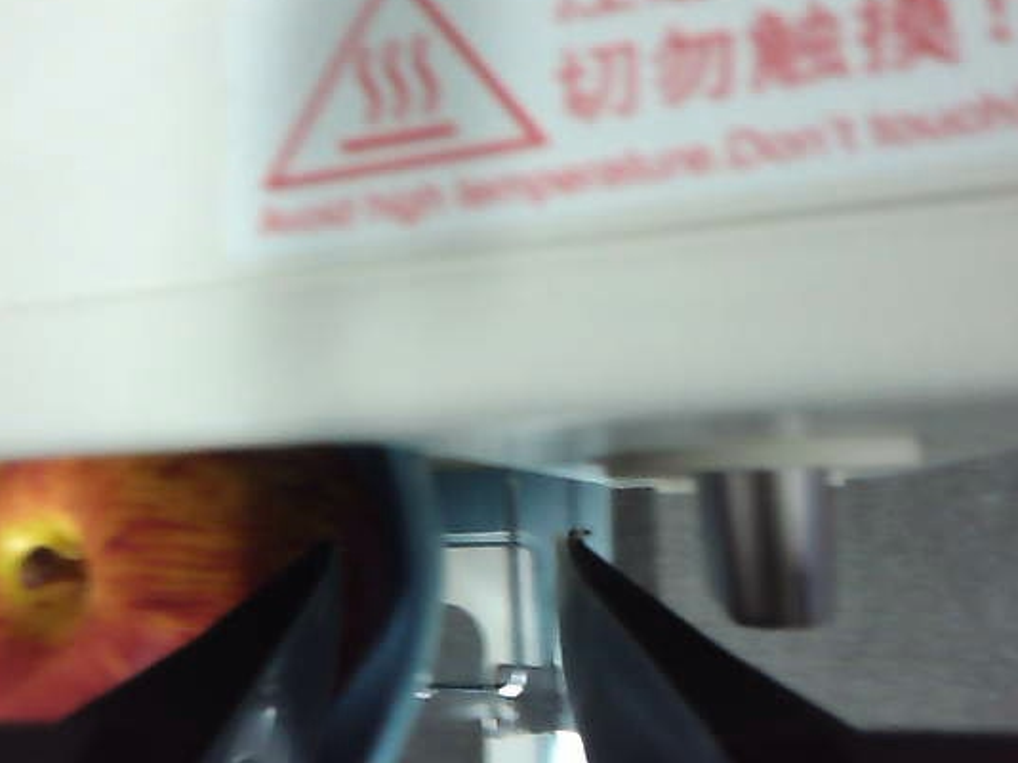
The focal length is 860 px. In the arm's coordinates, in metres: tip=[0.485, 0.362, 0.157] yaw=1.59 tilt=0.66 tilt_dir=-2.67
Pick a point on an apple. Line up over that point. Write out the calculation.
Apple: pixel (117, 580)
Spot straight below the gripper: (454, 561)
Gap right in the image ≈ -0.040 m
Gap up in the image ≈ -0.003 m
Image right, in the arm's axes = (cos(yaw), sin(yaw)) = (cos(1.59), sin(1.59)) = (-0.019, 1.000)
Image up, in the arm's axes = (-sin(yaw), cos(yaw)) = (-1.000, -0.019)
Move = gap right * image right + gap up * image up = -0.040 * (-0.019, 1.000) + (-0.003) * (-1.000, -0.019) = (0.004, -0.040) m
Target = tip + move = (0.485, 0.362) + (0.004, -0.040) = (0.489, 0.322) m
Length of the move = sqrt(0.004^2 + (-0.040)^2) = 0.040 m
Lined up before the move (within 0.02 m)? 0.040 >= 0.02, so no
